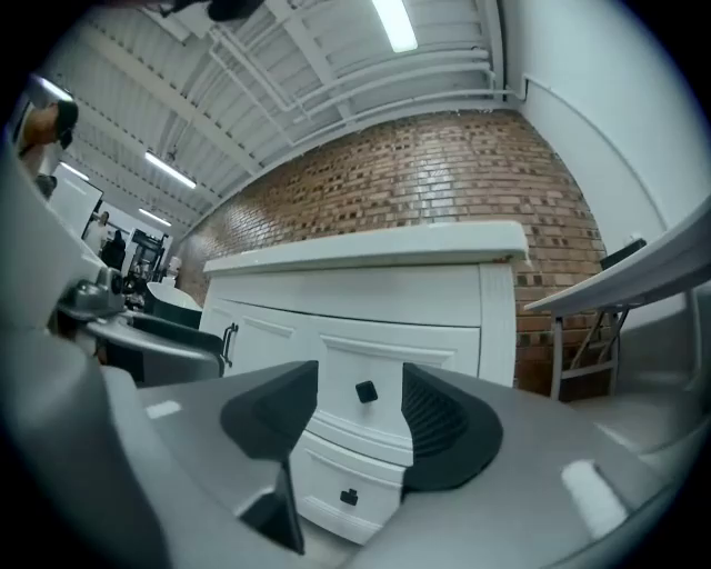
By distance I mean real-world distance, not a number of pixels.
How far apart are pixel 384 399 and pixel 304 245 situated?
0.319 meters

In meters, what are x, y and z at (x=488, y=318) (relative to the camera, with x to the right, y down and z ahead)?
(0.180, 0.050, 0.193)

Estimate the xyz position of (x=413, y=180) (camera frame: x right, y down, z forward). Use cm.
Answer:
(32.1, -57.5, 83.9)

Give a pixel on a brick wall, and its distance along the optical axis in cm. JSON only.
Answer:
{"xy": [444, 178], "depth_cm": 75.8}

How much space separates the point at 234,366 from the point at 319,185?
1297 millimetres

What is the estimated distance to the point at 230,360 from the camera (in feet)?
1.302

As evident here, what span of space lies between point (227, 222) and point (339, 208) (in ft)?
6.757

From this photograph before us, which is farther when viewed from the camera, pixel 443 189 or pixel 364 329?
pixel 443 189

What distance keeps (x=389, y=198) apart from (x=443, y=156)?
444mm

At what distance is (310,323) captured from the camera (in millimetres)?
313

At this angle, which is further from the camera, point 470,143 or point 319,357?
point 470,143

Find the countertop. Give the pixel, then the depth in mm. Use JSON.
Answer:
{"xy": [368, 250], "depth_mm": 270}

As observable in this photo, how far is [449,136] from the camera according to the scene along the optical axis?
0.815 meters

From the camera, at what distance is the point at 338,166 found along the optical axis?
1177 mm

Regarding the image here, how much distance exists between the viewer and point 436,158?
2.670 feet

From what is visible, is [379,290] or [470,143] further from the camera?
[470,143]

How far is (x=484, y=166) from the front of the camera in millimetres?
669

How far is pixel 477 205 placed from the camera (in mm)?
652

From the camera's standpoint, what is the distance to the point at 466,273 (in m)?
0.223
